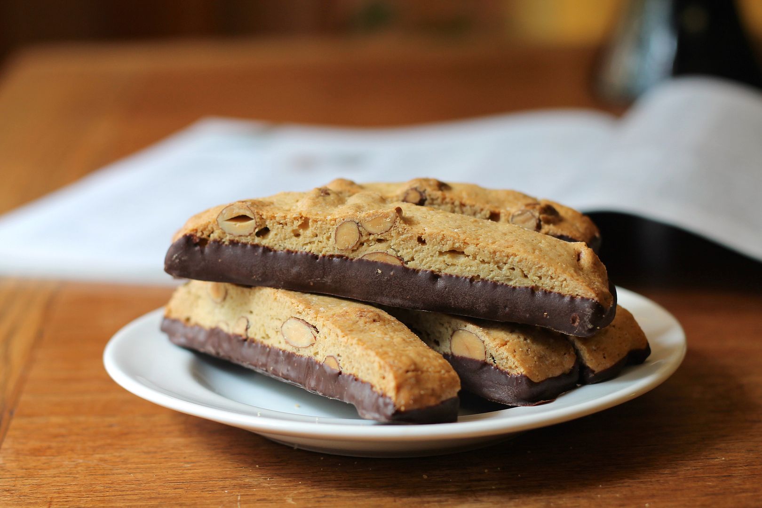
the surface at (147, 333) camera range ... 39cm.
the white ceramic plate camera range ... 32cm.
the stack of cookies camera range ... 34cm.
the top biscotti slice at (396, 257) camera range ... 34cm.
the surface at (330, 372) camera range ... 33cm.
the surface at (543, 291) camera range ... 33cm.
